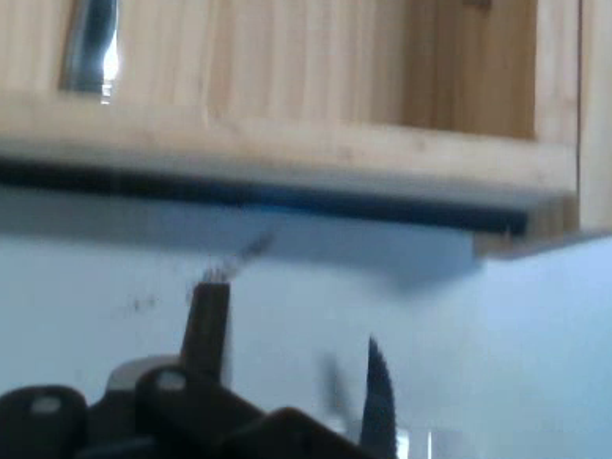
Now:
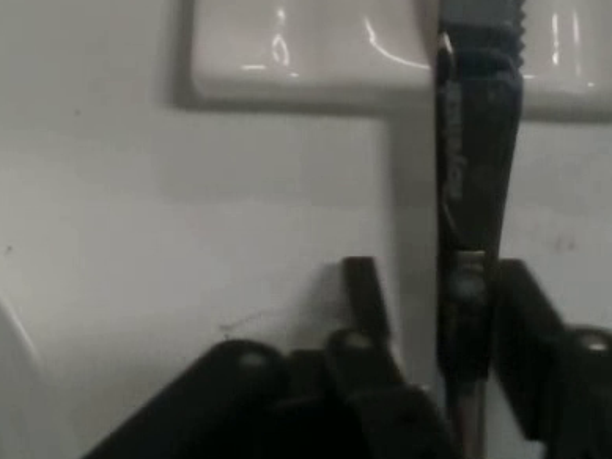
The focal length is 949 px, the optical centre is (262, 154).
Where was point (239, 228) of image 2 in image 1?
out of view
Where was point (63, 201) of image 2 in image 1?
out of view
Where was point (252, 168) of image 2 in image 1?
out of view
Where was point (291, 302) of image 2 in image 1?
out of view
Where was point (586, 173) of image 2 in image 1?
out of view
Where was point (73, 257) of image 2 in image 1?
out of view
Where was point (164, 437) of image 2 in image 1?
on the gripper
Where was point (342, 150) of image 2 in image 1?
out of view
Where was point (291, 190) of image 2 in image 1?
out of view
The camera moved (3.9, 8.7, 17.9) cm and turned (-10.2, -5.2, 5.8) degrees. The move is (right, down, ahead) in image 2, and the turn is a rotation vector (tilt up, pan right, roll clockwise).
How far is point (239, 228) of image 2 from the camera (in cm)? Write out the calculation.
In image 1: out of view, so can't triangulate
Estimated depth ≈ 21.1 cm
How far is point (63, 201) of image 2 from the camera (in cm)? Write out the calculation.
In image 1: out of view, so can't triangulate
Estimated depth ≈ 21.1 cm
